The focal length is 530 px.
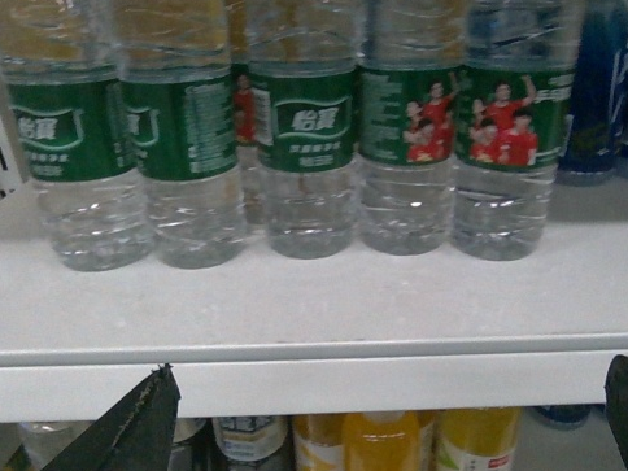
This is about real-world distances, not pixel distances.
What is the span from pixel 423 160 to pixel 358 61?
0.223 feet

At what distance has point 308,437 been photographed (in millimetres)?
445

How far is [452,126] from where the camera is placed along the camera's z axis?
31.3 centimetres

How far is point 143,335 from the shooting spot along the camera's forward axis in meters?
0.272

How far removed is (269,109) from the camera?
303 mm

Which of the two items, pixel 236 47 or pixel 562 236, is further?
pixel 562 236

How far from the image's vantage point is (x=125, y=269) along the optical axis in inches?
13.35

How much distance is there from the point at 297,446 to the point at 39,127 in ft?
1.069

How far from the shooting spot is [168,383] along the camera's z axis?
0.095m

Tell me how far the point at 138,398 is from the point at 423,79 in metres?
0.251

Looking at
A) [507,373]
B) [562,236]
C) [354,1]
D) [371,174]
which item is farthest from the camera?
[562,236]

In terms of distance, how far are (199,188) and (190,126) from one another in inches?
1.45

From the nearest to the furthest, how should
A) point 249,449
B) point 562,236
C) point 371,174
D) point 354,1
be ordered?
1. point 354,1
2. point 371,174
3. point 562,236
4. point 249,449

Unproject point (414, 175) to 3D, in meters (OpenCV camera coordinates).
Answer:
(0.061, -0.036, 0.315)

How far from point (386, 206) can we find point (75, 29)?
0.197 m

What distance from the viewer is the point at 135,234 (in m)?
0.339

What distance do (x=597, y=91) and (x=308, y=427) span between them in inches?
14.53

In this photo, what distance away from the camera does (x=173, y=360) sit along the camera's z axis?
261 mm

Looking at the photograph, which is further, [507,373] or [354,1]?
[354,1]

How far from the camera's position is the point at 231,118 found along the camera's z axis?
1.040 feet

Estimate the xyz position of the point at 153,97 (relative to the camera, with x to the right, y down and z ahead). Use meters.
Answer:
(-0.085, -0.073, 0.286)

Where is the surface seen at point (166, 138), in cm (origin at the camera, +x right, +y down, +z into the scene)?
(-8.1, -5.3, 29.4)

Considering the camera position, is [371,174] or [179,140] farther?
[371,174]
